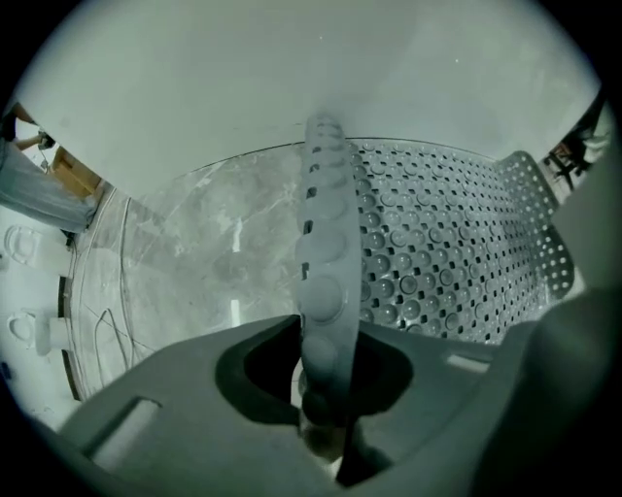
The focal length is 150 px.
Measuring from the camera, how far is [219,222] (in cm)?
20.4

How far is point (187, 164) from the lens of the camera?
0.749ft

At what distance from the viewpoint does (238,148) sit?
0.731 feet

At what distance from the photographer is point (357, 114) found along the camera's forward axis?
181 millimetres

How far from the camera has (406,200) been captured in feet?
0.497

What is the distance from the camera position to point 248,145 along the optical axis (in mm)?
221

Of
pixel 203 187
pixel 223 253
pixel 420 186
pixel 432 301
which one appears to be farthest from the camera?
pixel 203 187

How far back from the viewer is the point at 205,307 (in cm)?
17.0

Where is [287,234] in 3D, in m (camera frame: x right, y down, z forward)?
(-0.029, -0.015, 0.183)

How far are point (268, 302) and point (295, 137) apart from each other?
26.0cm

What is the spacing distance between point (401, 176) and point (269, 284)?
214mm

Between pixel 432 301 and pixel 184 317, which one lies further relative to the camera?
pixel 184 317

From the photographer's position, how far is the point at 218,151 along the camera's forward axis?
22.2 cm

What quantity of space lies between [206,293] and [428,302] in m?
0.273

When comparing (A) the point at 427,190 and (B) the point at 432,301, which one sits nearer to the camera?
(B) the point at 432,301

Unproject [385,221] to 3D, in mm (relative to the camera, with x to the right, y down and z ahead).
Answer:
(81, -26, 147)

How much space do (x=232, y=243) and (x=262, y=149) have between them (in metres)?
0.179
